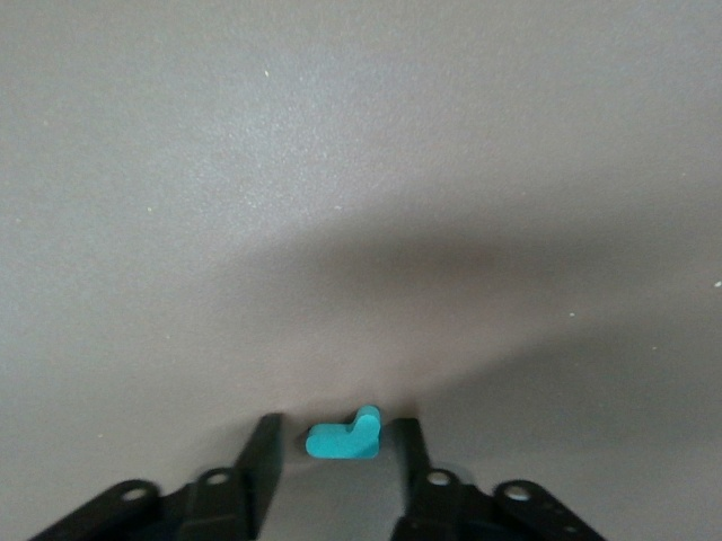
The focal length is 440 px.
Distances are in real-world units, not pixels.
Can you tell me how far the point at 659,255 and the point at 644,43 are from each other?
0.066 metres

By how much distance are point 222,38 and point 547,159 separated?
0.110 m

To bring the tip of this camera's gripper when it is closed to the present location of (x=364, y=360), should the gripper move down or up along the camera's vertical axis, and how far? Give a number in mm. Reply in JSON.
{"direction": "up", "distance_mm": 33}

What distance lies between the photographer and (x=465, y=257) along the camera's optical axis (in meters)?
0.145

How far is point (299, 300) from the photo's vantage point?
0.149m

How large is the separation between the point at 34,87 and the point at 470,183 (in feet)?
0.477

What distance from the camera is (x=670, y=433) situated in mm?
151

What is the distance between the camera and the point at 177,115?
0.464ft

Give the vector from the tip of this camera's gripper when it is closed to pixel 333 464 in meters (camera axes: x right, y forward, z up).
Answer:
(-0.001, -0.007, -0.006)

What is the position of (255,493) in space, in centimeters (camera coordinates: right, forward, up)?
(-3.3, 13.0, -6.5)

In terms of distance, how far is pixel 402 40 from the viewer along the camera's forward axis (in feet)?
0.444

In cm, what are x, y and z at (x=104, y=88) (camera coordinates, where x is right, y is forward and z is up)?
(-8.5, 14.1, 6.1)

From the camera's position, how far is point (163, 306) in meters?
0.151

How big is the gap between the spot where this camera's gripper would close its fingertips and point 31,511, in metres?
0.119

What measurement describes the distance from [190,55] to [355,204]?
0.071m

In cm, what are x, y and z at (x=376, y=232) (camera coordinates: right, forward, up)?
(0.4, 14.4, 1.4)

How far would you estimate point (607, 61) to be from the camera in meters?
0.134

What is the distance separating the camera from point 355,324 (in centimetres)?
14.9

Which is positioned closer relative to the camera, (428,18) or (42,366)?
(428,18)

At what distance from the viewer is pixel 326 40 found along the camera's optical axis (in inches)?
5.36

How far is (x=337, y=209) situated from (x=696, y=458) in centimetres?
15.2

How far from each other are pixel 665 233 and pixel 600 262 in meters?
0.022

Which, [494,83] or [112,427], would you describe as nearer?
[494,83]

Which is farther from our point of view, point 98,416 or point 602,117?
point 98,416

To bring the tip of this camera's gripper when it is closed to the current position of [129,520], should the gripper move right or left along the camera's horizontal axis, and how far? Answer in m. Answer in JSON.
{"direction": "left", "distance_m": 0.044}
